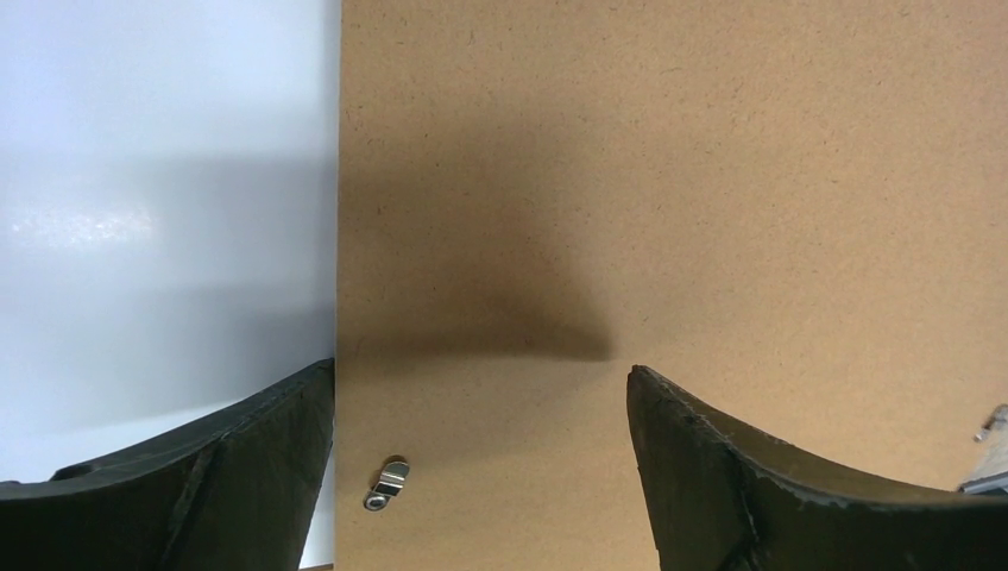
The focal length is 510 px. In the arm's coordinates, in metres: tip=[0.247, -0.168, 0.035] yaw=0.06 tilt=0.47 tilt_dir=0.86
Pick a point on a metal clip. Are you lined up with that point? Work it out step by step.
Metal clip: at (394, 475)
Going straight down, the gripper lands at: (479, 363)
Offset right in the picture ~ -0.029 m
Offset up in the picture ~ -0.036 m
Picture right, in the arm's axes = (cos(yaw), sin(yaw)) = (cos(0.06), sin(0.06)) = (0.998, 0.060)
Picture up, in the arm's axes = (-sin(yaw), cos(yaw)) = (-0.060, 0.998)
Move = offset right * picture right + offset up * picture up = -0.029 * (0.998, 0.060) + (-0.036) * (-0.060, 0.998) = (-0.027, -0.038) m
Target = tip + move = (0.247, -0.168) + (-0.027, -0.038) = (0.220, -0.206) m
Distance to move = sqrt((-0.027)**2 + (-0.038)**2) = 0.047 m
Lined up (within 0.02 m)? 0.047 >= 0.02, so no
